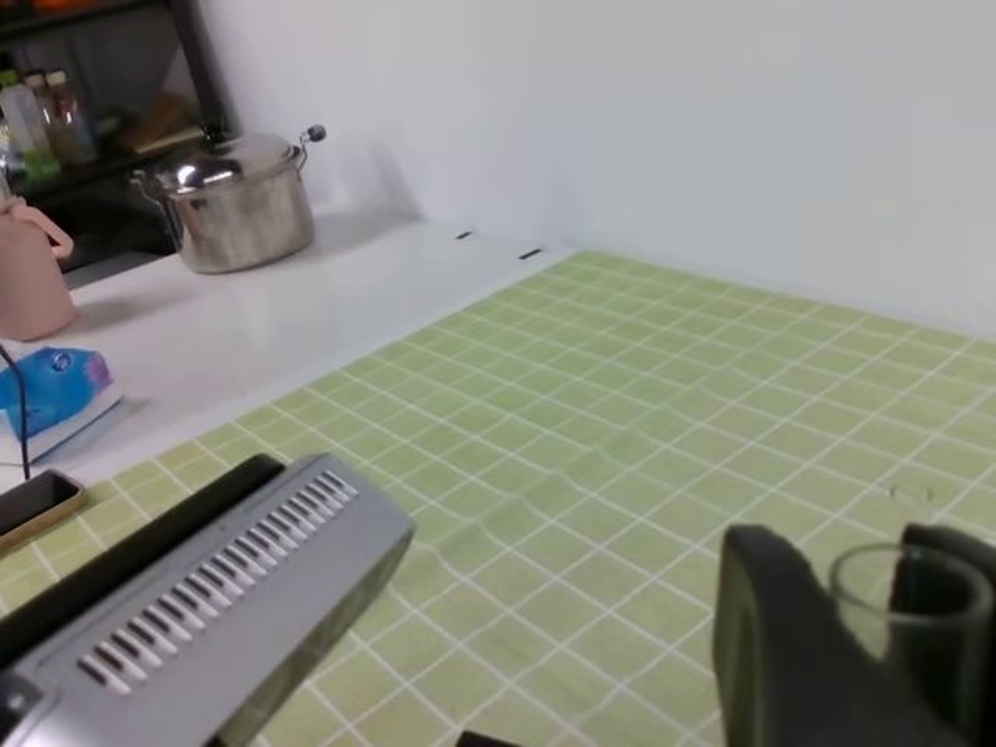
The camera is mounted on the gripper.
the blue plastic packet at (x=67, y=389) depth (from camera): 93.0 centimetres
